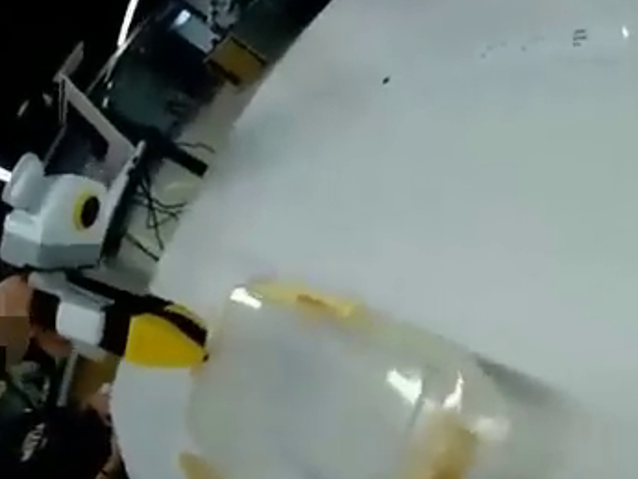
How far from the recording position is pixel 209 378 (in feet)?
0.732

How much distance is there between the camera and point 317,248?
0.333 m

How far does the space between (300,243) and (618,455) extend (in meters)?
0.299

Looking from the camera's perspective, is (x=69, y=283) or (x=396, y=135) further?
(x=396, y=135)

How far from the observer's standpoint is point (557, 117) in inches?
8.43

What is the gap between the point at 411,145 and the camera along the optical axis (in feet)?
1.019

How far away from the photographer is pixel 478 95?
283mm

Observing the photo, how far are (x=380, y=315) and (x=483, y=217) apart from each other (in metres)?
0.089

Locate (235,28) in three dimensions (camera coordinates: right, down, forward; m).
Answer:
(-1.206, -2.902, 4.703)

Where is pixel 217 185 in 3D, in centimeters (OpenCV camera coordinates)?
(-18.0, -9.9, 67.5)

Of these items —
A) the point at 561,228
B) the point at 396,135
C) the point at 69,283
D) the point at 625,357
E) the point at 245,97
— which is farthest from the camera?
the point at 245,97

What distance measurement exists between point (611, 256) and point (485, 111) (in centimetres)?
15.7

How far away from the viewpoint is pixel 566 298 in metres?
0.158

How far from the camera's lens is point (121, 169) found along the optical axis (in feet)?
2.773

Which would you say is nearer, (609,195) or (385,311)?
(609,195)

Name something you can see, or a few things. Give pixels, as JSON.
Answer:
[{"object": "container", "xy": [330, 413]}]

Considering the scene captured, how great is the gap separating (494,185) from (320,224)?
16.4cm

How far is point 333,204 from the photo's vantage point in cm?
35.0
